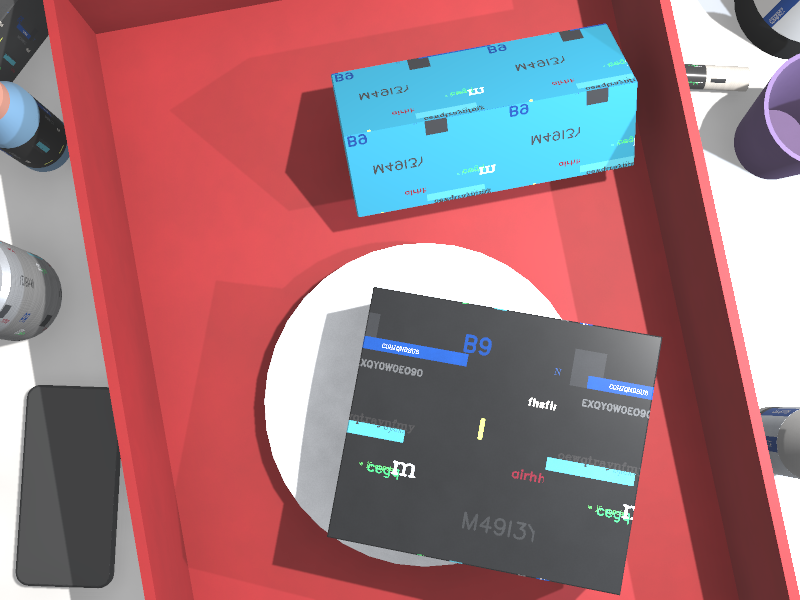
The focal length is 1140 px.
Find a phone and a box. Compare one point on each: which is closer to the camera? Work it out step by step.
Phone: at (68, 488), depth ≈ 81.9 cm
Box: at (496, 439), depth ≈ 72.7 cm
Depths: 72.7 < 81.9
Closer to the camera: box
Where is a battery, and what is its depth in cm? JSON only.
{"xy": [718, 77], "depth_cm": 84.1}
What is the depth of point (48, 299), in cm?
80.3
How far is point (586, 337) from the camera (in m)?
0.73
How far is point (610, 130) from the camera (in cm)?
77.6
